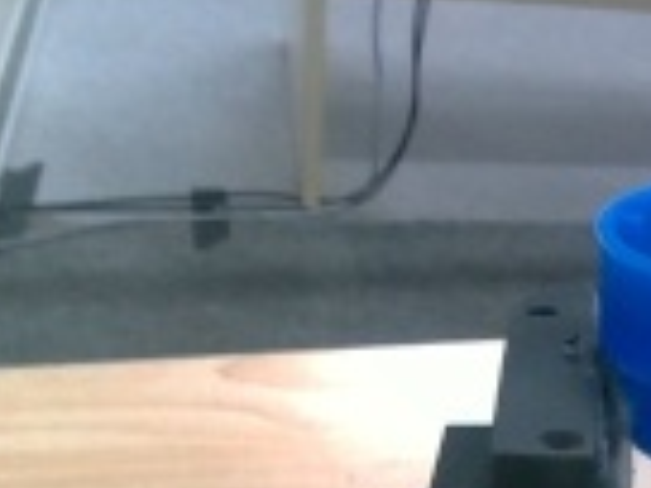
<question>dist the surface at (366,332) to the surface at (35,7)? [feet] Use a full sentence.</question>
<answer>The 3D distance between the surface at (366,332) and the surface at (35,7) comes to 3 feet.</answer>
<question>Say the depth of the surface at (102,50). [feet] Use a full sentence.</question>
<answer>As far as I can tell, the surface at (102,50) is 6 feet from the camera.</answer>
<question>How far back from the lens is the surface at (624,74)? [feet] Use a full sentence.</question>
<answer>Measured from the camera, the surface at (624,74) is 7 feet away.</answer>
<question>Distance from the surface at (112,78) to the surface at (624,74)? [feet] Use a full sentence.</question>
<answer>The vector from the surface at (624,74) to the surface at (112,78) has a length of 3 feet.</answer>
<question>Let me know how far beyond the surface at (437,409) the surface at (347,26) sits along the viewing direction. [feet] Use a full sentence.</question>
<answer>From the camera, the surface at (347,26) is more distant than the surface at (437,409) by 4 feet.</answer>
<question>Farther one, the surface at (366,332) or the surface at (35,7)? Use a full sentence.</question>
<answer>Of the surface at (366,332) and the surface at (35,7), the more remote from the camera is the surface at (35,7).</answer>
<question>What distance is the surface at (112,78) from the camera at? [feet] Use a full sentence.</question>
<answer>The distance from the camera to the surface at (112,78) is 6 feet.</answer>
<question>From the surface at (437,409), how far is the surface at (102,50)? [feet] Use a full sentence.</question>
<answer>Between the surface at (437,409) and the surface at (102,50), the distance is 6 feet.</answer>
